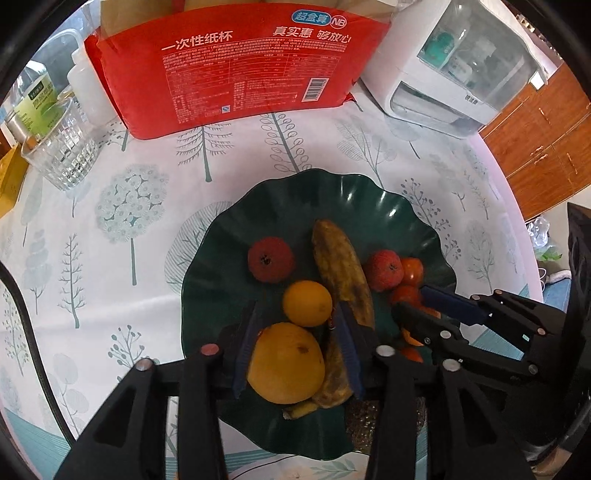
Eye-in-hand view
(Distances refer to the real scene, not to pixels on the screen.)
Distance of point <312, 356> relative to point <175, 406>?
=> roughly 5.0 inches
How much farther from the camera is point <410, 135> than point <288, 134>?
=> Roughly 1.9 inches.
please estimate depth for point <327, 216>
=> Looks like 7.6 inches.
